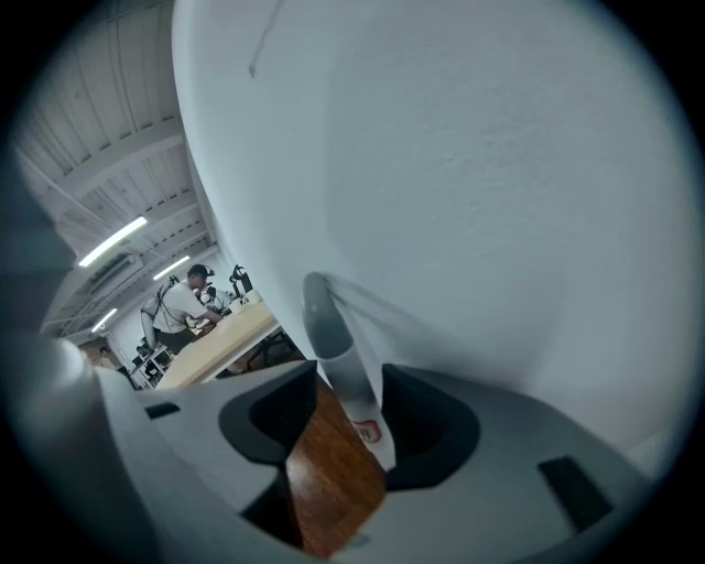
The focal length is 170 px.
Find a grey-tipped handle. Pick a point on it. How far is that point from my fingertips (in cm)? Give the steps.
Where the fingertips would meet: at (343, 357), depth ≈ 10.7 cm
Grey-tipped handle: at (328, 335), depth ≈ 8.4 cm
Forward = object depth - fingertip depth = 8.4 - 10.7 = -2.3 cm
Right of the fingertips ≈ -0.6 cm
Down from the fingertips ≈ -2.4 cm
Distance = √(forward² + right² + down²) = √((-2.3)² + (-0.6)² + (-2.4)²) = 3.4 cm
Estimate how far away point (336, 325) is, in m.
0.085
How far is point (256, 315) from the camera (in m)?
0.807
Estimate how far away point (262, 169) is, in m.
0.074
